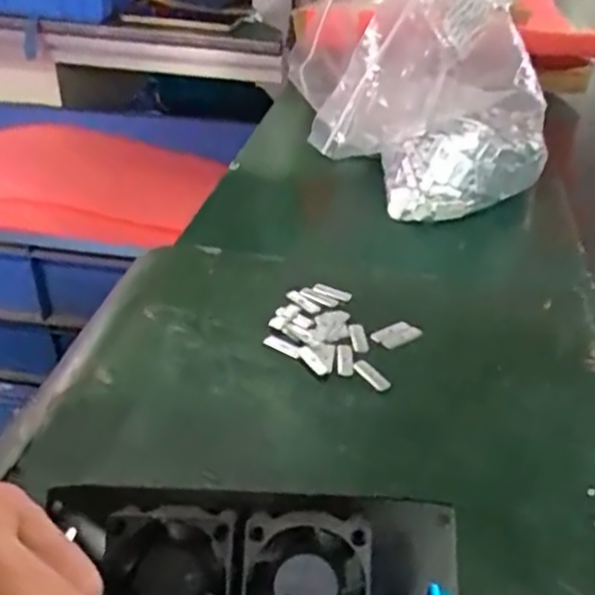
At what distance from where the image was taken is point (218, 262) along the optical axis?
1.519ft

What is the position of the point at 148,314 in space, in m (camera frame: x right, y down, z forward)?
(-0.086, 0.010, 0.410)

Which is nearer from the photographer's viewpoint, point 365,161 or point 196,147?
point 365,161

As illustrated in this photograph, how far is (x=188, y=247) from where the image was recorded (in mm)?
476

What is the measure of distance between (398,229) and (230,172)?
0.16m

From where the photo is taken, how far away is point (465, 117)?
1.702 ft

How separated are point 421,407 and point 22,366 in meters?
0.68

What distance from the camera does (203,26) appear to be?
0.97 metres

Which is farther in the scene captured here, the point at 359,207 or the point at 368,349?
the point at 359,207

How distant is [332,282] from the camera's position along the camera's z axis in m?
0.44

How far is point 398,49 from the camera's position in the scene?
49.2 cm

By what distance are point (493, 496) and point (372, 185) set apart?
0.33 meters

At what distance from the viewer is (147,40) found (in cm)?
97.4

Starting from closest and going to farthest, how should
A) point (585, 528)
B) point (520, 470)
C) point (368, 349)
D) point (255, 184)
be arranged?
point (585, 528) < point (520, 470) < point (368, 349) < point (255, 184)

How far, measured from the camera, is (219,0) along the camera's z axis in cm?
103.0

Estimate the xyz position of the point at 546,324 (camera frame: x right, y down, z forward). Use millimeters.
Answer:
(150, 16, 408)

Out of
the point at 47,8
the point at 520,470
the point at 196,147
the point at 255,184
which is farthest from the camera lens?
the point at 196,147

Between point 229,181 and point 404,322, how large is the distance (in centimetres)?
24.5

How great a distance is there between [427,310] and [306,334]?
7.8 cm

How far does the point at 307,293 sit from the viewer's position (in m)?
0.43

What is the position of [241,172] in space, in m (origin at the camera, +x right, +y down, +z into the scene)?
(-0.047, -0.107, 0.596)

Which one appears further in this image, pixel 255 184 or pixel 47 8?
pixel 47 8

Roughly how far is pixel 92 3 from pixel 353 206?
587 millimetres
